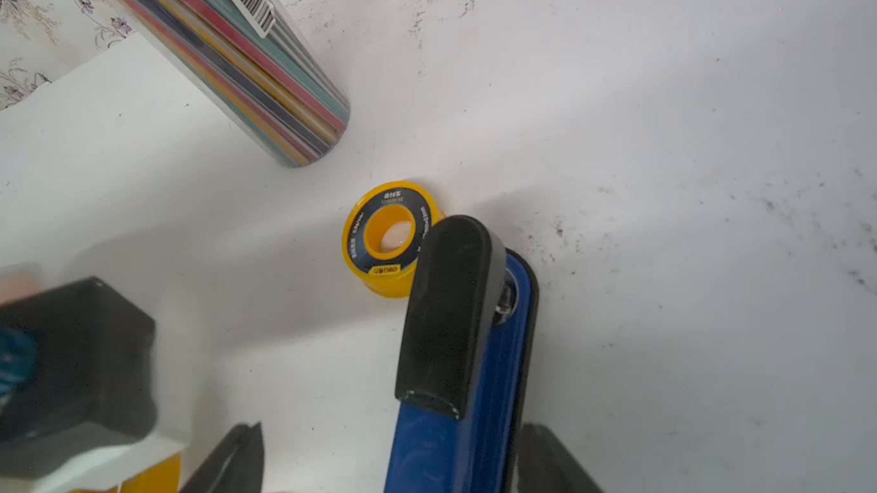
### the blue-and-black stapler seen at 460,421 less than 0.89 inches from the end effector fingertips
No.

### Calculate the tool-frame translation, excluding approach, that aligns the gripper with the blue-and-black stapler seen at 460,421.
Right by 1.0 inches / down by 1.2 inches.

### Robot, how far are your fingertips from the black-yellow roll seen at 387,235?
5.4 inches.

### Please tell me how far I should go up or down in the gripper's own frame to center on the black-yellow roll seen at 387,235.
Down by 1.1 inches.

